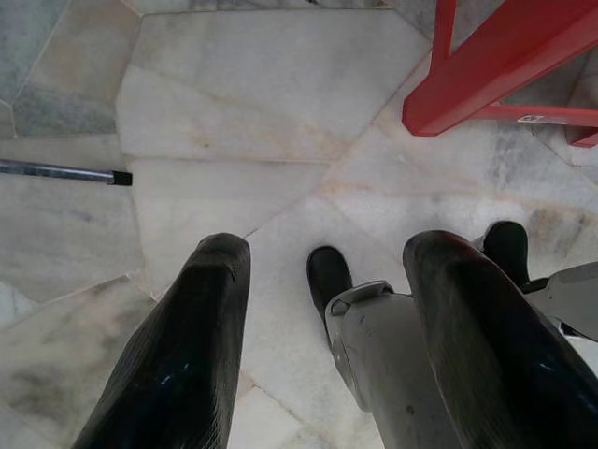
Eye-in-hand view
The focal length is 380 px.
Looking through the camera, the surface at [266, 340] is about 64.2 centimetres away.
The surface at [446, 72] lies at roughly 50.2 centimetres from the camera.
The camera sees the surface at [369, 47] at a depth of 63.4 centimetres.
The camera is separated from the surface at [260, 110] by 63.5 centimetres.
